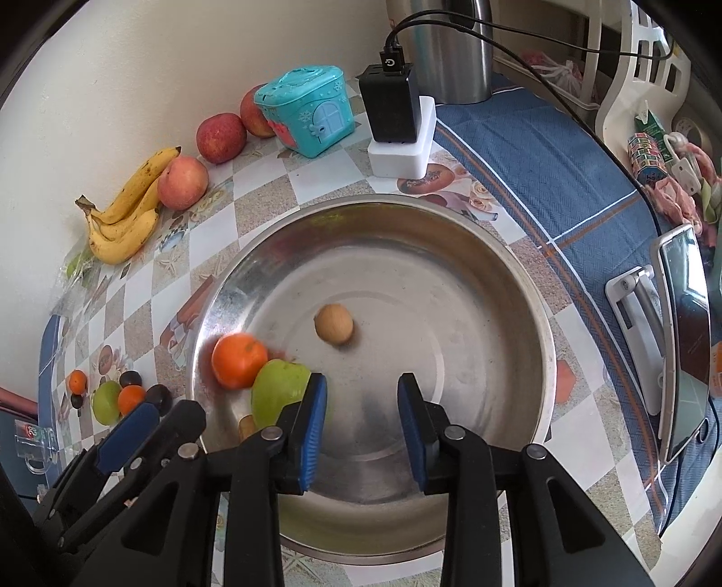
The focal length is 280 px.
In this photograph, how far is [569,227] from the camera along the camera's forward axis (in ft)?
0.57

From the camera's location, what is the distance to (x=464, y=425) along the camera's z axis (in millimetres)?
148

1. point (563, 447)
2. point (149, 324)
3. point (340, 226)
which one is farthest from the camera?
point (149, 324)

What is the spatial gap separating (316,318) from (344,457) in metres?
0.09

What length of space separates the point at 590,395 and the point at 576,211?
0.15 m

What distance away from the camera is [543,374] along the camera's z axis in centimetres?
11.8

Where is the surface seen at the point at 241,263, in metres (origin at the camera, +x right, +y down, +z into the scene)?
(-0.088, -0.035, 0.192)

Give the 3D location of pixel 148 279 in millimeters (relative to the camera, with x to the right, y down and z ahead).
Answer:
(-260, -38, 266)

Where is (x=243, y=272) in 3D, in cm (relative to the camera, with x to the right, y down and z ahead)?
(-8.7, -2.9, 19.5)

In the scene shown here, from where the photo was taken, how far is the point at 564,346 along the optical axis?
0.478 feet

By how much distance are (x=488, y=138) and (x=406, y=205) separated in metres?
0.16

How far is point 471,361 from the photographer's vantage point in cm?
16.0

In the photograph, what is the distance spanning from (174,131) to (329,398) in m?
0.46

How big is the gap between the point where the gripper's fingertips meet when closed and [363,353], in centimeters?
5.1

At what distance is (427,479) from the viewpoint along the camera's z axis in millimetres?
65

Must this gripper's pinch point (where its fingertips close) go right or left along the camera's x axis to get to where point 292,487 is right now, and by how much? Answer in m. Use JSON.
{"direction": "left", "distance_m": 0.020}

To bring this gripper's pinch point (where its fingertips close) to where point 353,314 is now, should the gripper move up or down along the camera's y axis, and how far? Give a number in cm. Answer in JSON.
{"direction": "up", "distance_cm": 3.4}

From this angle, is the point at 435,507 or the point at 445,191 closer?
the point at 435,507

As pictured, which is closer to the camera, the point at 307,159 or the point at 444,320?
the point at 444,320

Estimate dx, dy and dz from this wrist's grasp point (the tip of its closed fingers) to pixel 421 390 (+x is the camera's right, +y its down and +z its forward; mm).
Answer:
(37, 13, 33)

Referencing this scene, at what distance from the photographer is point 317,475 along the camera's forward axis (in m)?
0.16

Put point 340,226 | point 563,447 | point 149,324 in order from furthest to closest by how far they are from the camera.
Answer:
point 149,324
point 340,226
point 563,447

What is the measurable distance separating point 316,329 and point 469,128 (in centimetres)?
25.9

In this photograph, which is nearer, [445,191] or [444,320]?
[444,320]

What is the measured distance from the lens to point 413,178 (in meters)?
0.22

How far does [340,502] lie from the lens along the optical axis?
14.6 centimetres

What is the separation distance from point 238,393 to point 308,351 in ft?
0.21
